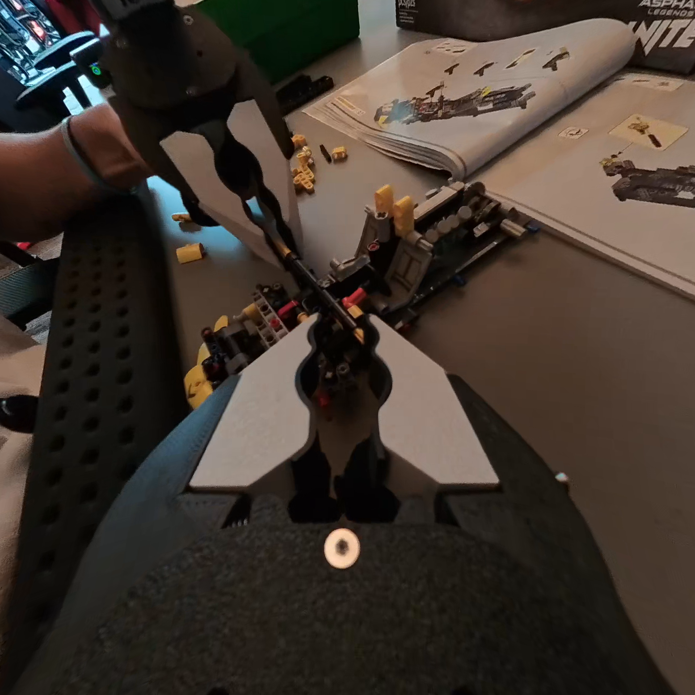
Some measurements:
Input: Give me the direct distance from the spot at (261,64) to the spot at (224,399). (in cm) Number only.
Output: 54.3
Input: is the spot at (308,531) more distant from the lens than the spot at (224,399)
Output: no
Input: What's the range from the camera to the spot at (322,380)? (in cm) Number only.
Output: 15.7
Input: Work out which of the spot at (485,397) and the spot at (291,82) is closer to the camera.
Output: spot at (485,397)
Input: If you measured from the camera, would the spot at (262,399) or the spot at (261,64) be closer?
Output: spot at (262,399)
